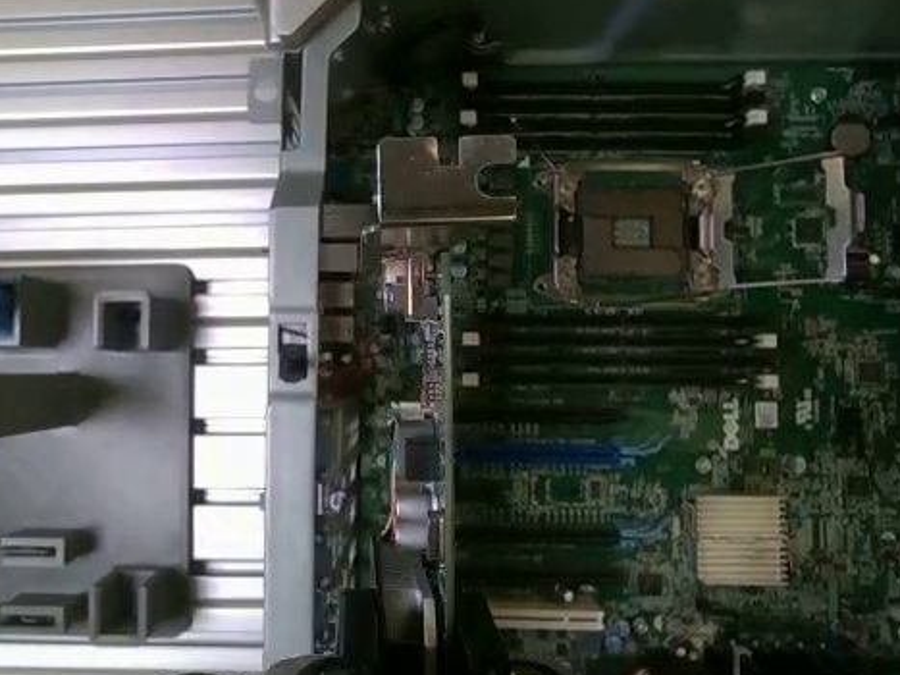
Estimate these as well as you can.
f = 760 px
distance camera to the CPU socket - 399 millimeters
width across the CPU socket - 84 millimeters
